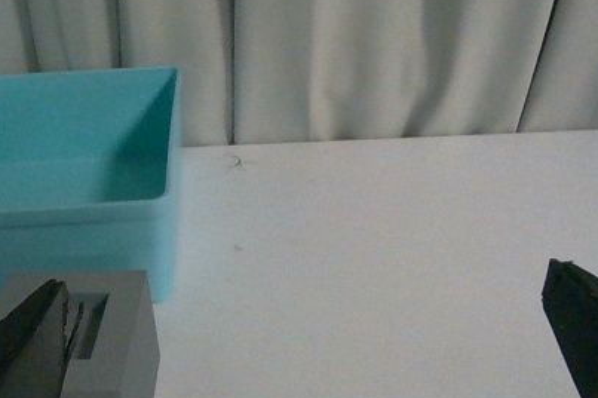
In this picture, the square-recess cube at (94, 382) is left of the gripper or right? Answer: Pretty sure it's left.
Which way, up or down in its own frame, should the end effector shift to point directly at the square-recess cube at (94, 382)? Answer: Shift down.
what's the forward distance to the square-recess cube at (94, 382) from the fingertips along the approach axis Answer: 124mm along the approach axis.
